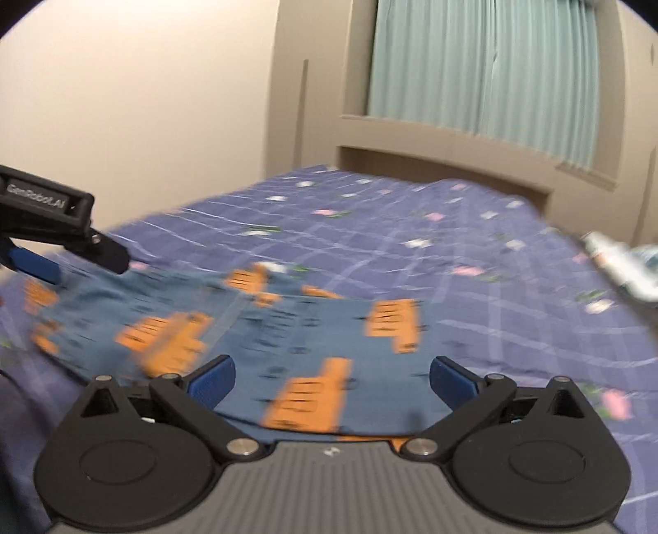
The surface at (82, 243) — depth, in meters?
Answer:
0.118
The surface at (269, 44) — depth, in meters?
Answer:
1.602
The surface at (202, 160) — depth, in meters?
Answer:
1.531
The surface at (520, 412) — depth, in meters?
Answer:
0.076
The surface at (381, 72) — depth, in meters?
Answer:
1.892
The surface at (242, 275) — depth, in meters?
Answer:
0.348
